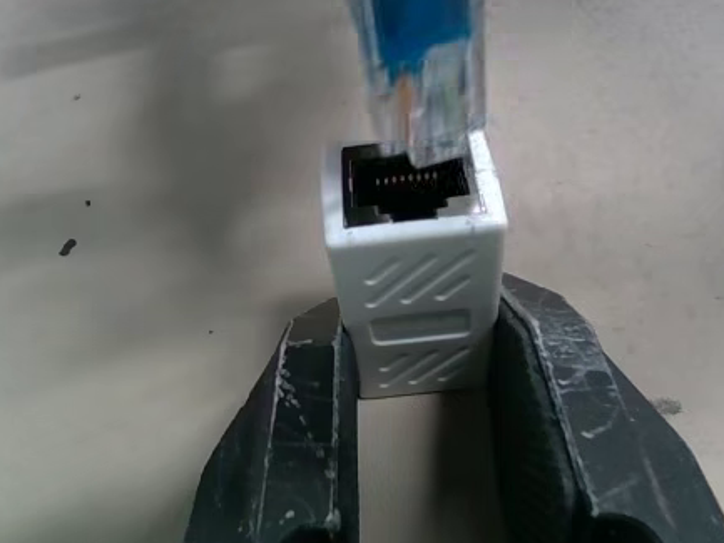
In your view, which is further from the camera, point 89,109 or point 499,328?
point 89,109

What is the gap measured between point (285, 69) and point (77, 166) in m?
0.049

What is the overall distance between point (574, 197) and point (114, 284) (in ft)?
0.274

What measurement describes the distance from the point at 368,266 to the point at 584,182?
6.0cm

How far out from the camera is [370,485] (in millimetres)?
92

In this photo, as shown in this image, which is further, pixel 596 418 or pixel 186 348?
pixel 186 348

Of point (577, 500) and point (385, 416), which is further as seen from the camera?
point (385, 416)

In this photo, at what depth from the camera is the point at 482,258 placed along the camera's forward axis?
2.98 inches

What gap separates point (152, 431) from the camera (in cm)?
10.1

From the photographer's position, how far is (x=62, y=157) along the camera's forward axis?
13.9 cm

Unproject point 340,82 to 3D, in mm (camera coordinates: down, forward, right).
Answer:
(-41, 142, -5)

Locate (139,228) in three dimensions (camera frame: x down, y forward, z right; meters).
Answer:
(-0.008, 0.125, -0.042)

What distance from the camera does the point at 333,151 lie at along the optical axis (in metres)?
0.085

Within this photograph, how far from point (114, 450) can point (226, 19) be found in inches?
4.20

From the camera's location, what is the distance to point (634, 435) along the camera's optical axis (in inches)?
2.52

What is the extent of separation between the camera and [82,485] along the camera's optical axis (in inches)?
3.85

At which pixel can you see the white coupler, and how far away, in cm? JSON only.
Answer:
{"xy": [415, 258], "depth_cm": 7.6}

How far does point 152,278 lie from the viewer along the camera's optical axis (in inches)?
4.62
